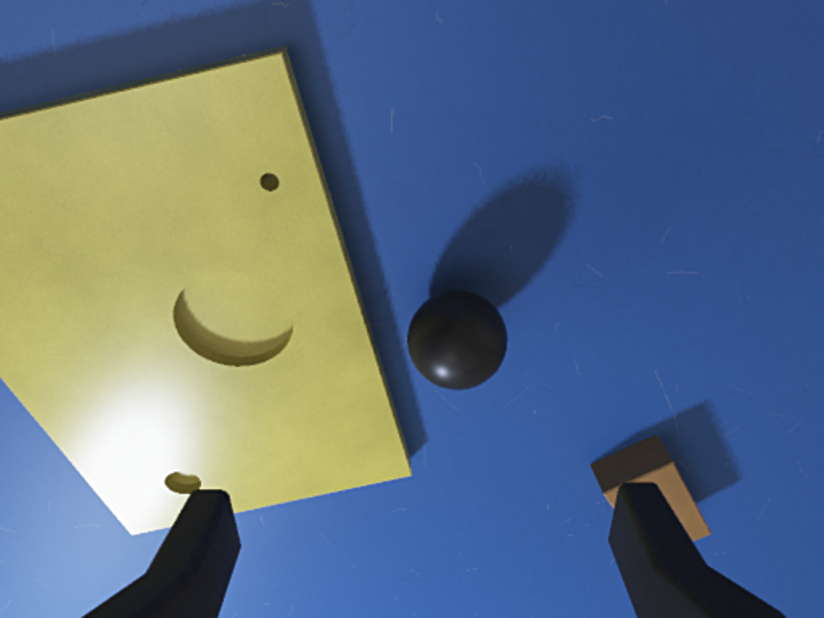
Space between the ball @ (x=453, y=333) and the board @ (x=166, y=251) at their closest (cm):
1.6 centimetres
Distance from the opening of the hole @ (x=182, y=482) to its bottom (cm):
0.6 centimetres
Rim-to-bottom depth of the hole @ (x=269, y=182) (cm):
0.8 centimetres
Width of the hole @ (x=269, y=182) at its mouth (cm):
0.6 centimetres
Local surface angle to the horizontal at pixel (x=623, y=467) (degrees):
90°
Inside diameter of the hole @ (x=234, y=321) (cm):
4.5 centimetres
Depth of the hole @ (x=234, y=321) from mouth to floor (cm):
0.6 centimetres
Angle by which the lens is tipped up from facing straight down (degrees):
35°
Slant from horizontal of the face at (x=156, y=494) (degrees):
0°
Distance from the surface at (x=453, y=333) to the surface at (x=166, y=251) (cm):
10.7 centimetres
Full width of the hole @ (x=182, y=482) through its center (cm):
1.7 centimetres
